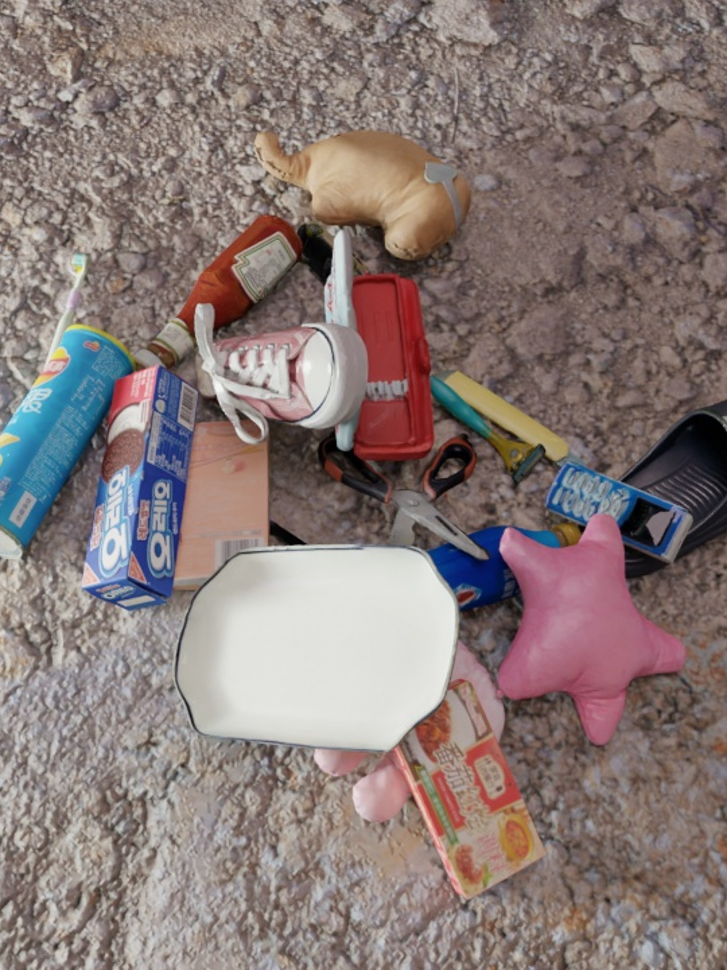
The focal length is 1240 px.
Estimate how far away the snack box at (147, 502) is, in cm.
106.5
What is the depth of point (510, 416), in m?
1.160
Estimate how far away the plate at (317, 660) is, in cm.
97.3
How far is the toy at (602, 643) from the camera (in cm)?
102.8
